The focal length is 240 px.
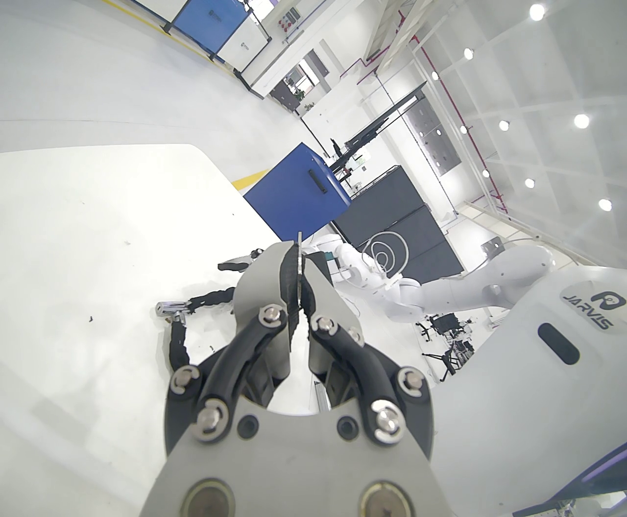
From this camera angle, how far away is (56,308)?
0.771 feet

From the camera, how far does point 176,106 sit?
2.13 metres

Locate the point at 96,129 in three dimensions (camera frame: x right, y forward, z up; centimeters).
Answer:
(-113.9, 123.0, 74.7)

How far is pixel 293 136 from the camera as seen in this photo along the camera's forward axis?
5.27m

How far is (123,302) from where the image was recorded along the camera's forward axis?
0.30 metres

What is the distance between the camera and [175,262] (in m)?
0.40

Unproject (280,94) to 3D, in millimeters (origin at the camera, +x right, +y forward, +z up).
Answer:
(-495, 5880, 4313)

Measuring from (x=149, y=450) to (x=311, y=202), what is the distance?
1.12 m

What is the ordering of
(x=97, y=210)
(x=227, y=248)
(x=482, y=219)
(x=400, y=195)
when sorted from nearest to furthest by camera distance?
(x=97, y=210) → (x=227, y=248) → (x=400, y=195) → (x=482, y=219)

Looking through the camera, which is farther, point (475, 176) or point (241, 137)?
point (475, 176)

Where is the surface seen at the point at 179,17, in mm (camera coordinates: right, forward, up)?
(-1702, 2999, 3459)

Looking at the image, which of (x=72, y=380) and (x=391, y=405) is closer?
(x=391, y=405)

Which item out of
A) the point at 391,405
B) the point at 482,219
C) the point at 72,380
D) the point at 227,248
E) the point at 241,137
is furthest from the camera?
the point at 482,219

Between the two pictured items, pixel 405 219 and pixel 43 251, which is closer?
pixel 43 251

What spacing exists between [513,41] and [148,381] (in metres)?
5.64

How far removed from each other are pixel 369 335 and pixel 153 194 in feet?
10.21

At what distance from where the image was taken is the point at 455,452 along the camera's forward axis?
33.0 cm

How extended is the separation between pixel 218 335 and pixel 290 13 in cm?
630.0

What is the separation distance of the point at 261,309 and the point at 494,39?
5775mm

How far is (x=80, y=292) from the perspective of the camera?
263mm

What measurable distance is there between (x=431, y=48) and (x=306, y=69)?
9.696 feet

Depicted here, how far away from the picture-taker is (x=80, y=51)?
140.6 centimetres

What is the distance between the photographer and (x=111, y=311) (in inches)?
11.07
